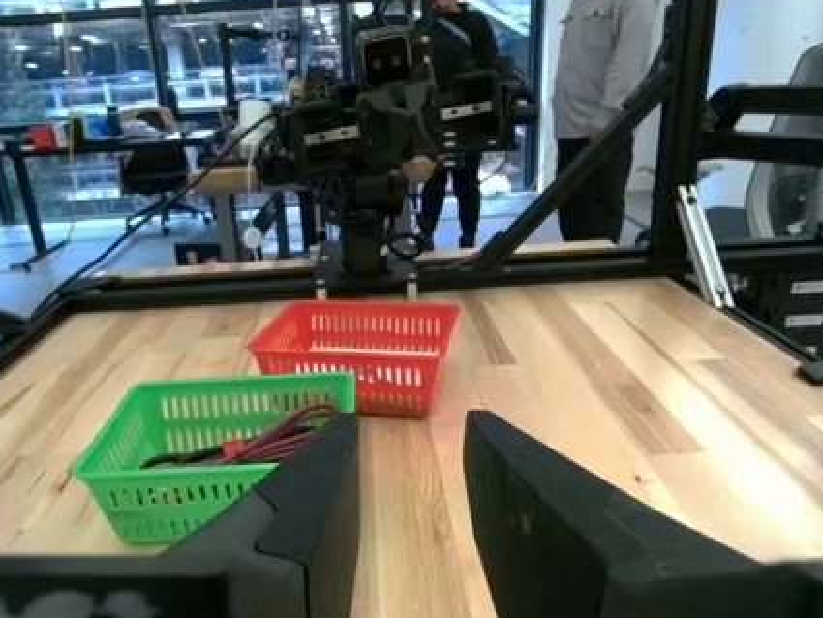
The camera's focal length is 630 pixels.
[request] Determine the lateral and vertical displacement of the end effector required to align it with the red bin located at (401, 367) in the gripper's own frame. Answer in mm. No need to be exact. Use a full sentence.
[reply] Aligning the claw with the red bin located at (401, 367) in the gripper's frame takes 19 millimeters right and 131 millimeters down.
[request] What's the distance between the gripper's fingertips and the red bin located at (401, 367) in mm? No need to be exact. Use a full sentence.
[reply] The red bin sits 366 millimeters from the gripper's fingertips.
